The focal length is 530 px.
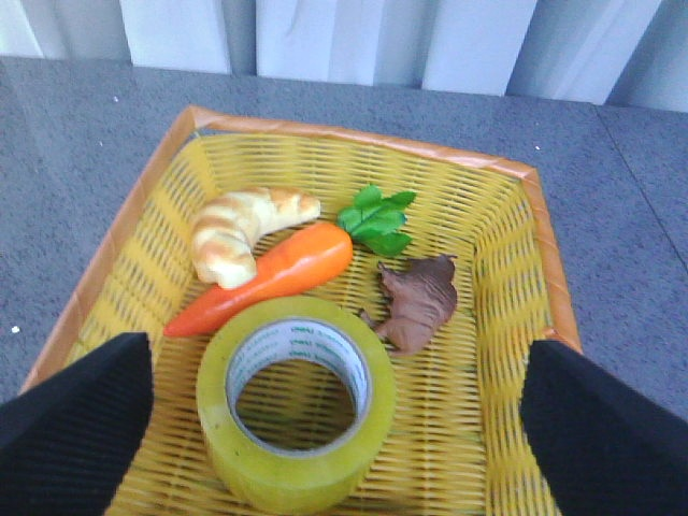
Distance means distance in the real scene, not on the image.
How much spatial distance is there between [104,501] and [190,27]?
0.520 meters

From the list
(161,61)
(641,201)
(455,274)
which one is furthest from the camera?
(161,61)

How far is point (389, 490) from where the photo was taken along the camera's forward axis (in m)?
0.310

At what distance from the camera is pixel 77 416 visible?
86mm

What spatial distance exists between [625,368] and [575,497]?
0.343 m

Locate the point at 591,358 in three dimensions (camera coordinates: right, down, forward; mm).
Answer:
(185, 83, 394)

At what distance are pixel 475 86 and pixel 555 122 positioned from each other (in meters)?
0.094

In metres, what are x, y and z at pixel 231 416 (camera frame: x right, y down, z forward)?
(-0.057, 0.090, 0.280)

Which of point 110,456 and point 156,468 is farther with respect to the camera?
point 156,468

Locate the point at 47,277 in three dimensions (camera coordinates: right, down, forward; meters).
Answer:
(-0.211, 0.023, 0.385)

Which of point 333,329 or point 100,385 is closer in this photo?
point 100,385

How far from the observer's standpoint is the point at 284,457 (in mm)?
269

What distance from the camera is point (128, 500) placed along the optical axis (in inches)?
11.44

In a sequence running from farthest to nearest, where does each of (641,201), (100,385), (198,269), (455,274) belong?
(641,201) > (455,274) > (198,269) > (100,385)

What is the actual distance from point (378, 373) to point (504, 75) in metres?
0.411

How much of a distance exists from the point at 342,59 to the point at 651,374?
16.09 inches

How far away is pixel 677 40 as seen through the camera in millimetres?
575

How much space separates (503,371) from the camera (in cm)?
34.7

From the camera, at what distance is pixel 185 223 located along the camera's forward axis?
0.389m

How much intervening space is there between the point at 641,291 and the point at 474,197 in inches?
6.27

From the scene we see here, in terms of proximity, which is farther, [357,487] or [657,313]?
[657,313]

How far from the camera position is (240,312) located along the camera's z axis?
32.3 centimetres

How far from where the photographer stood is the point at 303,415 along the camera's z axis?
33.7 cm
